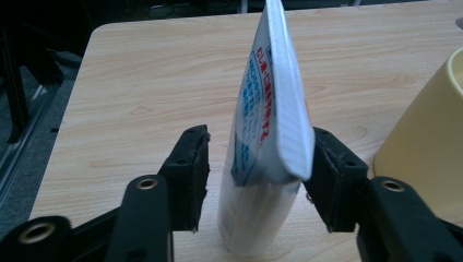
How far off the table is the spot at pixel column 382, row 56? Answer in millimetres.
Its height is 0 millimeters.
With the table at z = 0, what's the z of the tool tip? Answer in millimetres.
The drop is 88 millimeters.
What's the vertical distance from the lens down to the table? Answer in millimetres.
The camera is at 183 millimeters.
